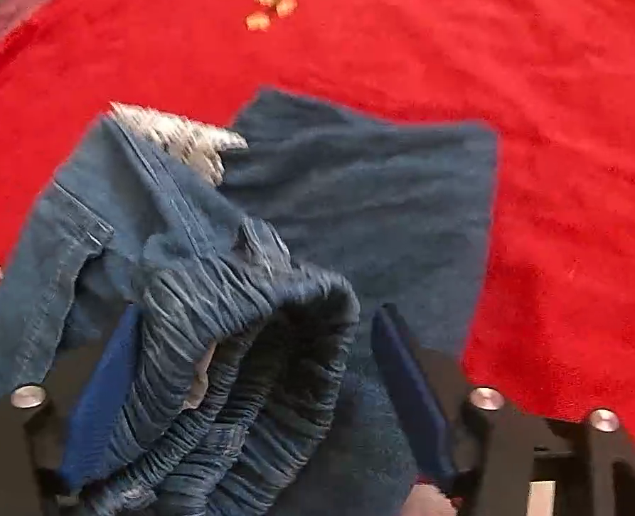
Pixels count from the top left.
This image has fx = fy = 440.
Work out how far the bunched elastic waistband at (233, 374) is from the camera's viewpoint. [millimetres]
114 millimeters.
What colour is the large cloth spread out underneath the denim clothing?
The large cloth is red.
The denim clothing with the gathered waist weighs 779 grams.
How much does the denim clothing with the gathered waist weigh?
The denim clothing weighs 779 grams.
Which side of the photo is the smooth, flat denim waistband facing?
The waistband is gathered and bunched, not smooth.
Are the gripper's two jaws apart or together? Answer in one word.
Apart
